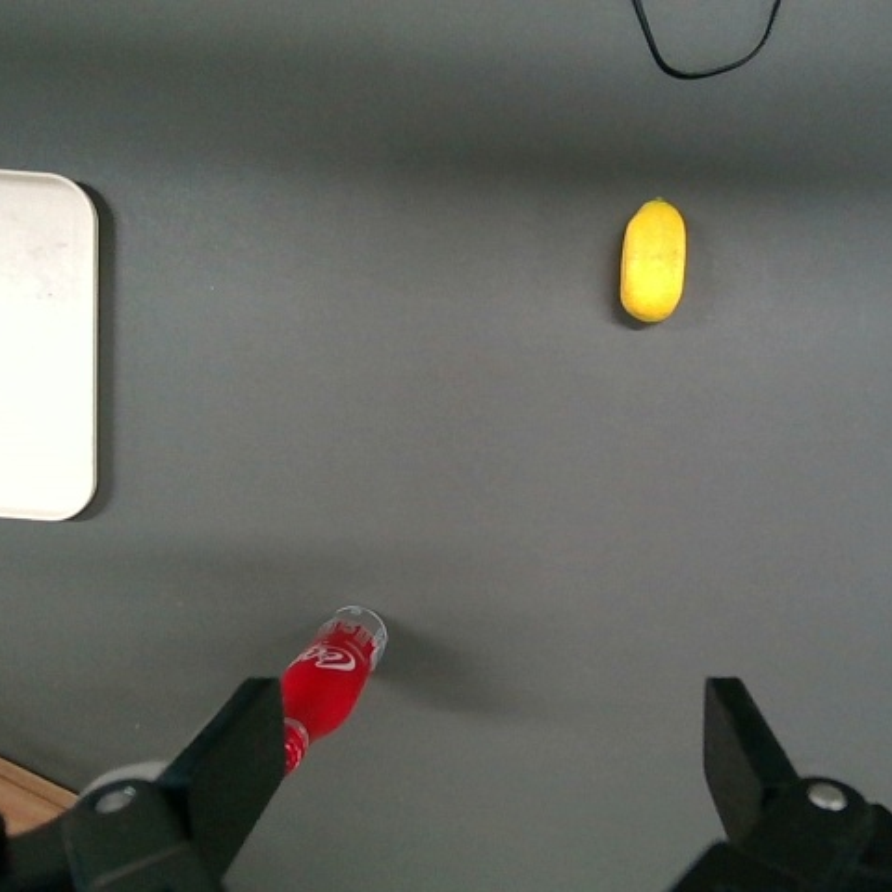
Query: The red bottle near x=327, y=681: left or right of the hand? Reply in plain English.
Result: I'm going with left.
Query: Report the yellow fruit near x=653, y=261's offset above or below the gripper's aim line in the tool frame. Roughly is fine. Reply in plain English.
Result: It's 140 mm up.
Query: How far ahead along the tool axis is the red bottle near x=327, y=681 from the TCP? Roughly is fine. Reply in plain English.
Result: 302 mm forward.
Query: Left of the end effector or right of it, where's the yellow fruit near x=653, y=261? Reply in plain English.
Result: I'm going with right.
